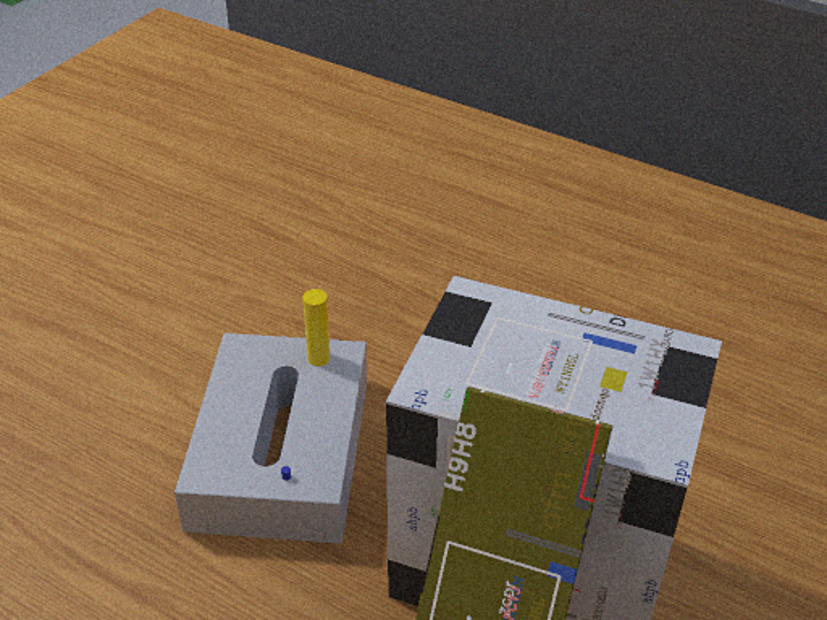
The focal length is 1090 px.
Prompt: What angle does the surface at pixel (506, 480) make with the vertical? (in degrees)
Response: 34

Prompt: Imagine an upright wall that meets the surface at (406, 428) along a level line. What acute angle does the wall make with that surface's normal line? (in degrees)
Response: 90

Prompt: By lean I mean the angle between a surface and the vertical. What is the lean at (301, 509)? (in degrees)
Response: 1

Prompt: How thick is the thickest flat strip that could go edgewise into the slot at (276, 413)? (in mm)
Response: 16

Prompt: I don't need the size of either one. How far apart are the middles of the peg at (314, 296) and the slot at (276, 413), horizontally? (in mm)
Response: 50

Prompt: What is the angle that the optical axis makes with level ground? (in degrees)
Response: 42

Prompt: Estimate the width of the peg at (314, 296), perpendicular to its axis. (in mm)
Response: 14

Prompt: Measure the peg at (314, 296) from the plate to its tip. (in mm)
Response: 49

